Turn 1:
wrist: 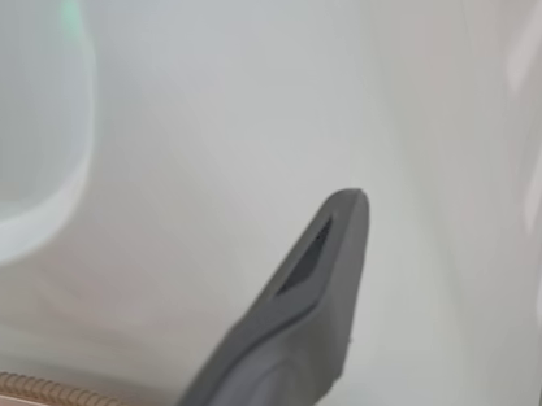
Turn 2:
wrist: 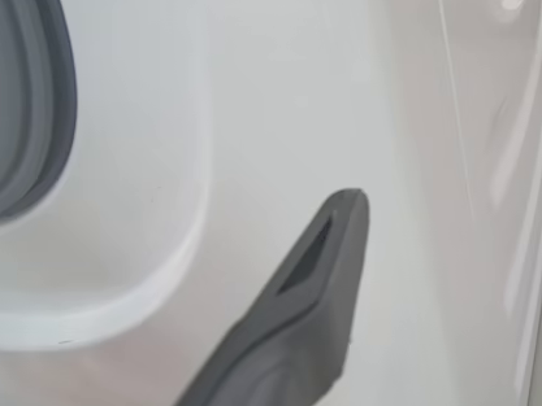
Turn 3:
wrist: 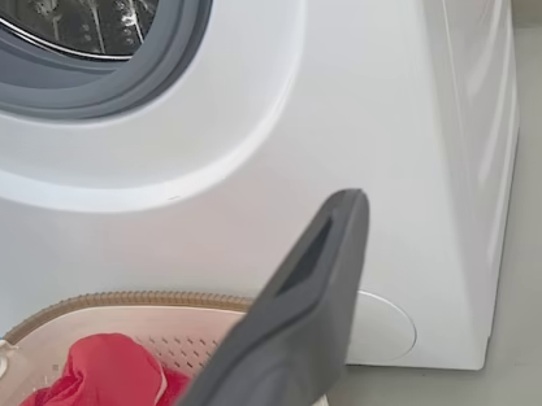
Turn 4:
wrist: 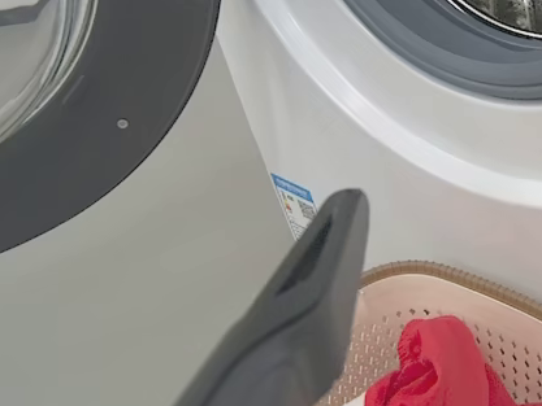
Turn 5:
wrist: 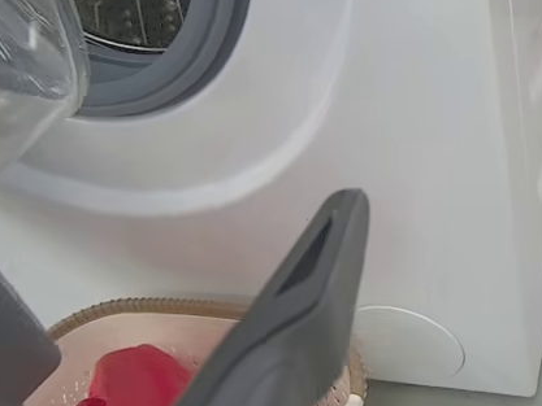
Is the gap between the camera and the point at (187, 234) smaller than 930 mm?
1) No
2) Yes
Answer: 2
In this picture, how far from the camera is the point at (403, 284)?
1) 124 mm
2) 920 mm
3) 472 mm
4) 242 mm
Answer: 3
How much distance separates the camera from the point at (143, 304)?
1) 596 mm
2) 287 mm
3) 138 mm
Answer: 1
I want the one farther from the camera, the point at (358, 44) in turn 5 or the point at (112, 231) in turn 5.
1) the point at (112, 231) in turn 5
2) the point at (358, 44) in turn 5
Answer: 1
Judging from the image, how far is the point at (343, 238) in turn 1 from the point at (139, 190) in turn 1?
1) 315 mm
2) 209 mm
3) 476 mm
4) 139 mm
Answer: 4
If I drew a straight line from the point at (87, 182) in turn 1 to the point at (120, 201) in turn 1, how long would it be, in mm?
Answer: 12 mm
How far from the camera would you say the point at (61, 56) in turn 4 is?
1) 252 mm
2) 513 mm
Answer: 2
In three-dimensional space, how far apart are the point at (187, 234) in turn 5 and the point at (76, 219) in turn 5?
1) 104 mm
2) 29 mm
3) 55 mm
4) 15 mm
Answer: 1
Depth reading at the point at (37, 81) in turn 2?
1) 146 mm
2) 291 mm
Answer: 2
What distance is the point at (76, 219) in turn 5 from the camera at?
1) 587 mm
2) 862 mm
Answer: 1
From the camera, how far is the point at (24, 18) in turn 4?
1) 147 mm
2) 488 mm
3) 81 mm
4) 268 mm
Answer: 2
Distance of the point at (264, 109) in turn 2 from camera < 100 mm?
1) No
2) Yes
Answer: 1
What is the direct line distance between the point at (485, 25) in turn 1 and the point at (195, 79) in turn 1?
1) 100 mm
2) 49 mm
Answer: 1
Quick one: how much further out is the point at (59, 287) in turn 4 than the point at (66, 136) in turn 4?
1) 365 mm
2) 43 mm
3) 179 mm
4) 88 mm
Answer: 1
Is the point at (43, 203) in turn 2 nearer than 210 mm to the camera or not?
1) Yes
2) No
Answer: 2
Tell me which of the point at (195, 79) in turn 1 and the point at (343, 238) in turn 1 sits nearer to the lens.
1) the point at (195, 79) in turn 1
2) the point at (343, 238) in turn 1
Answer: 2
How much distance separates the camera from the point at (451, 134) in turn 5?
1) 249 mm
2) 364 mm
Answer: 2
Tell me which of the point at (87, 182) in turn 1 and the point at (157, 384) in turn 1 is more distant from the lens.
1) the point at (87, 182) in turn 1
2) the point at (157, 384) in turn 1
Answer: 2
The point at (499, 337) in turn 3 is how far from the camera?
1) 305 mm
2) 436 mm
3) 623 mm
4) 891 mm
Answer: 3
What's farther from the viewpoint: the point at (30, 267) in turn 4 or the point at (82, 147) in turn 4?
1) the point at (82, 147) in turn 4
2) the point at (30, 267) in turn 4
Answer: 2
